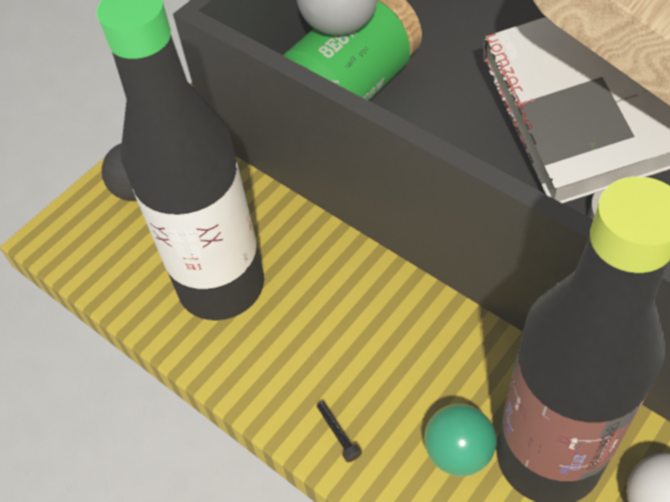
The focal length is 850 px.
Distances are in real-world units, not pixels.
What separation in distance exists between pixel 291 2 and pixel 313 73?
0.14 m

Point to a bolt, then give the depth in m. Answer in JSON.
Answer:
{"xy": [339, 434], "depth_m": 0.493}

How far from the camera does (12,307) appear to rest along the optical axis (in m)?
1.60

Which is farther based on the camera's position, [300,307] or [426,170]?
[300,307]

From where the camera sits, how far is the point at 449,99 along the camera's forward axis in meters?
0.65

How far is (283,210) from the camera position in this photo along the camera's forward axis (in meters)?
0.60

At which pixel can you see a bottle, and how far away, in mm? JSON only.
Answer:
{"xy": [181, 167], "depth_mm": 432}

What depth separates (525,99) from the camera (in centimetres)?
57.2

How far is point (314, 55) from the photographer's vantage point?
1.928ft

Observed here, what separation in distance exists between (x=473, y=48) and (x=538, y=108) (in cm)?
13.0

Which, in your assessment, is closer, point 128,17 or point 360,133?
point 128,17

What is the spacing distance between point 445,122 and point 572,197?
12.0cm

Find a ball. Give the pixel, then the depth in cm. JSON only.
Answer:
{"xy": [460, 439], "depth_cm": 45.5}

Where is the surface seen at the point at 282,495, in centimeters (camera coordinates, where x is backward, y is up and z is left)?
(-136.1, -39.4, 8.4)

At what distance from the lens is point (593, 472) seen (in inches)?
17.07

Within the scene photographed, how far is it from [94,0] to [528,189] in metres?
1.90

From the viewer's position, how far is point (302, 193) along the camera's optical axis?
23.69 inches

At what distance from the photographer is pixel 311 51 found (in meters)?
0.59

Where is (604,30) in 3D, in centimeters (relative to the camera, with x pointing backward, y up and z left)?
(-49.0, 12.7, -15.6)
